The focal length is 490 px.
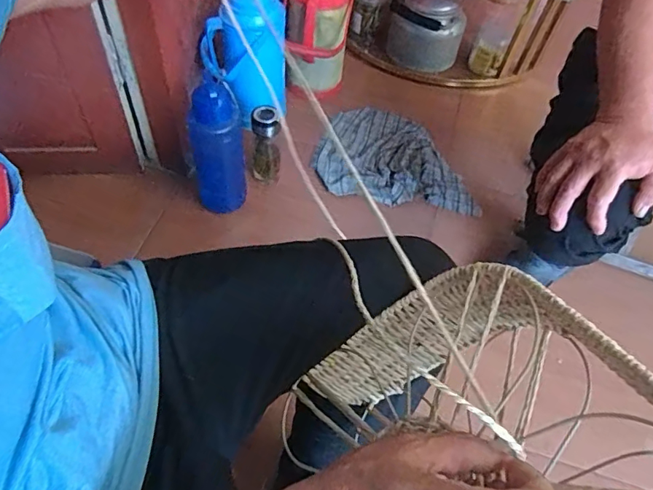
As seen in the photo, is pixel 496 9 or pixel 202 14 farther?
pixel 496 9

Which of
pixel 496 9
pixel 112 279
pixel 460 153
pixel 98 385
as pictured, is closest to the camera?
pixel 98 385

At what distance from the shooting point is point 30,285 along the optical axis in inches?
12.41

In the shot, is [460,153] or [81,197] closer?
[81,197]

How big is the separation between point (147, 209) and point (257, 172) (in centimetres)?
26.3

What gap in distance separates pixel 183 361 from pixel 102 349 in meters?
0.07

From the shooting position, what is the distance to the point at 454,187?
1179mm

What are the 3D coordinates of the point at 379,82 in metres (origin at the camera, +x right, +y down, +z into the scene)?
(0.151, -0.468, 1.417)

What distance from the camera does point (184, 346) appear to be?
0.45 meters

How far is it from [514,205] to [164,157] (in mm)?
825

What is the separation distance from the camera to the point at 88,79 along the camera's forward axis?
929 millimetres

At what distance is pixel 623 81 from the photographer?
2.136 ft

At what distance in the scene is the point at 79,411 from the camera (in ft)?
1.14

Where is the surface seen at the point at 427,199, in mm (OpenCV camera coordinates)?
(235, -107, 1155)

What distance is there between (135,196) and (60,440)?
837 mm

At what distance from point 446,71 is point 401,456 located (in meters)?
1.35

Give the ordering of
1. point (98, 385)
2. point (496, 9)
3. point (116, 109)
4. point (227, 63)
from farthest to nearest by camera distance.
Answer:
point (496, 9) > point (227, 63) > point (116, 109) > point (98, 385)

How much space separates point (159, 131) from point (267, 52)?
0.29 metres

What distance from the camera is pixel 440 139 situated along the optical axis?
52.10 inches

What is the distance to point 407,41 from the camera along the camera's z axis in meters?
1.44

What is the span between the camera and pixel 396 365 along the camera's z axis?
0.52 metres

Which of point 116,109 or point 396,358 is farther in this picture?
point 116,109

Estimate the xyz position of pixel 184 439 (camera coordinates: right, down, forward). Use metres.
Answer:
(-0.123, 0.168, 0.415)
